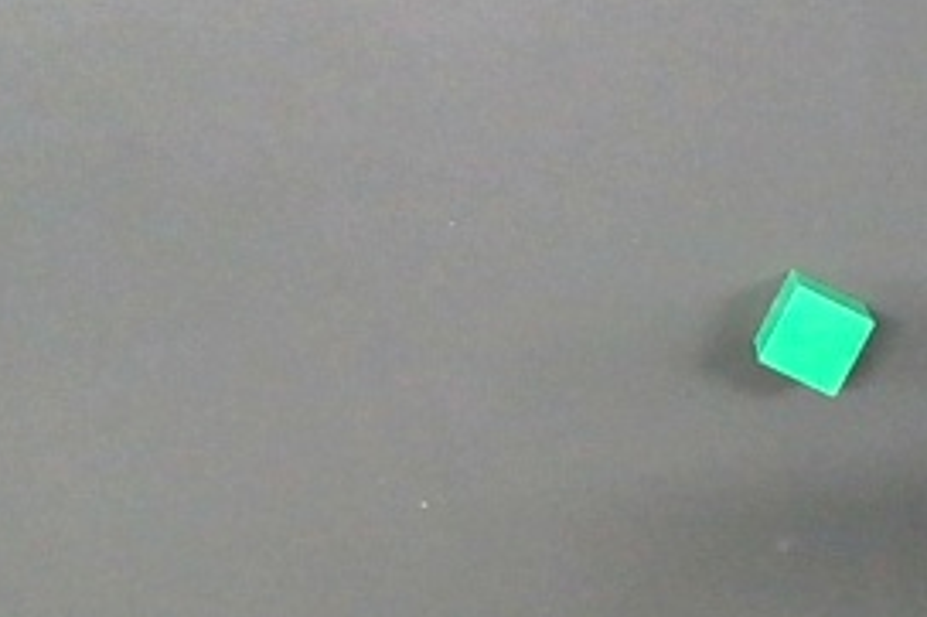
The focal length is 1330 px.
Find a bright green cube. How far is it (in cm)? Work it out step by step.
Location: (812, 335)
Edge pixels: (768, 311), (860, 356)
Apparent span = √((860 − 768)² + (356 − 311)²) = 102 px
Physical span ≈ 4.0 cm
Depth = focal length × physical span ÷ apparent span = 1330 × 4.0 ÷ 102 = 52.2 cm
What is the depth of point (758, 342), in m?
0.554
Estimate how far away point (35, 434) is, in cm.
58.3
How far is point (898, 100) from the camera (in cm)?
54.0
